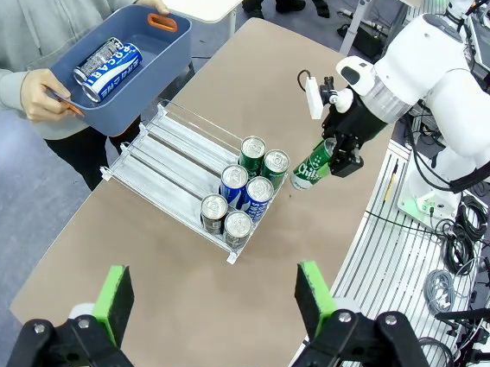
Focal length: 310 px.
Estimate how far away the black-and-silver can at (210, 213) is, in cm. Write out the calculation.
Physical span ≈ 4.7 cm
Opposite edges: (200, 212), (225, 215)
Span in pixels = √((225 - 200)² + (215 - 212)²) = 25 px
Distance = focal length × physical span / span in pixels = 310 × 4.7 / 25 = 58.3 cm
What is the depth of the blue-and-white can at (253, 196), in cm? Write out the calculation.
Physical span ≈ 5.0 cm
Opposite edges: (245, 193), (268, 204)
Span in pixels = √((268 - 245)² + (204 - 193)²) = 25 px
Distance = focal length × physical span / span in pixels = 310 × 5.0 / 25 = 62.0 cm
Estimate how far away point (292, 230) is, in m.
0.692
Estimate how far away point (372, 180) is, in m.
0.749
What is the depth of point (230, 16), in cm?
131.8
